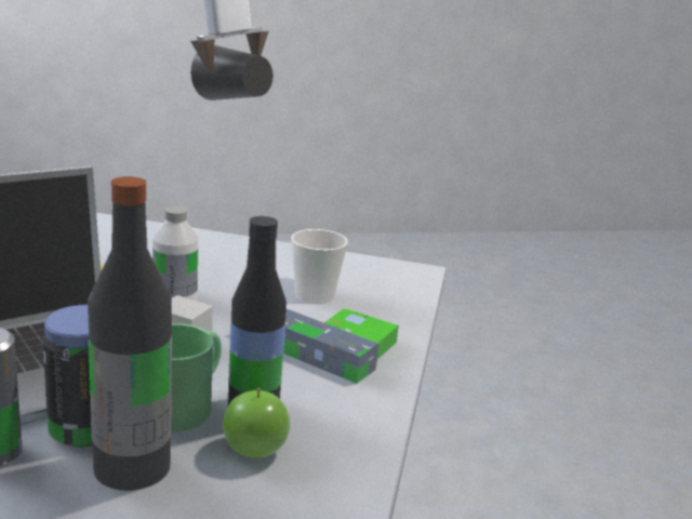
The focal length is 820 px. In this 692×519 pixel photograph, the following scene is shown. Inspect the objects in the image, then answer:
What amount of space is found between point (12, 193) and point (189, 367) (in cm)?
35.0

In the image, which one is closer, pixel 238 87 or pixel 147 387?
pixel 147 387

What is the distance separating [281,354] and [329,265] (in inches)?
11.86

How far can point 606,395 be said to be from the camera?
253.8 centimetres

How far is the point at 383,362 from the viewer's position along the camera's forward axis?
106.8 centimetres

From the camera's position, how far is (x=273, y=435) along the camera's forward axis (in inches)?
32.59

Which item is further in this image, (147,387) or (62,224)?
(62,224)

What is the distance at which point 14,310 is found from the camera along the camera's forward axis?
3.424ft

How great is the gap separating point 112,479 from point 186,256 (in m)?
0.41

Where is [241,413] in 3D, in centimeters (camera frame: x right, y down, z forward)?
(-10.6, 15.6, 82.8)

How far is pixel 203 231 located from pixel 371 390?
22.27 inches

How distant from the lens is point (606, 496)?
6.788ft

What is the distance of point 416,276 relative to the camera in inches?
52.95

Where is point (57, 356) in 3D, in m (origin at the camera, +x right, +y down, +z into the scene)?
(-0.283, 0.095, 0.800)

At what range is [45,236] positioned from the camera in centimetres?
104.6

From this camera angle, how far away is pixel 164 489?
0.80 m
